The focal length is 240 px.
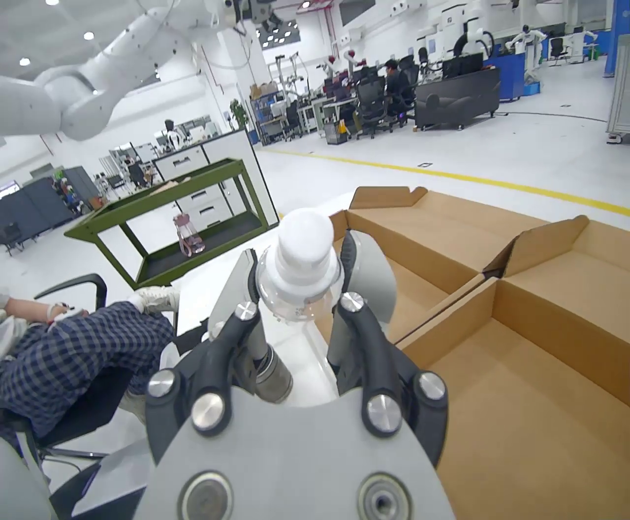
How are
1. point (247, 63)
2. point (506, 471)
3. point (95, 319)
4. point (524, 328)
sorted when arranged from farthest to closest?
point (247, 63) → point (95, 319) → point (524, 328) → point (506, 471)

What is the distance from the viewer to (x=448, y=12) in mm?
2849

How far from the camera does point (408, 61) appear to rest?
3.725 m

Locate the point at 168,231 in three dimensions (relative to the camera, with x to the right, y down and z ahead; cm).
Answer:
(-173.6, -24.9, 300.2)

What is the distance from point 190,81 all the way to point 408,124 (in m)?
5.020

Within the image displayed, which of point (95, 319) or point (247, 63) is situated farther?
point (247, 63)

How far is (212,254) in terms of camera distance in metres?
1.063

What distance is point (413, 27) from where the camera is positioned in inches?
189.48

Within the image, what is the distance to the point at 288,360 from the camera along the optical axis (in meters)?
0.357

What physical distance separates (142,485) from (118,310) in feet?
1.355

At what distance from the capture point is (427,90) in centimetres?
320.6

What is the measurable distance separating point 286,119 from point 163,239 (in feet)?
15.199

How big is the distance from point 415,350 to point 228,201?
193.0 cm

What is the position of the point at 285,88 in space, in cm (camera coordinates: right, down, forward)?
(-46.9, -399.9, 570.7)

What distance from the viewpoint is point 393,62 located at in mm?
3902

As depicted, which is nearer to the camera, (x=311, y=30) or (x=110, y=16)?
(x=110, y=16)

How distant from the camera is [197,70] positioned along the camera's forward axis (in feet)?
17.574

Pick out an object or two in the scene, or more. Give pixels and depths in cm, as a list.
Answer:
- green trolley [148, 203]: 92.0 cm
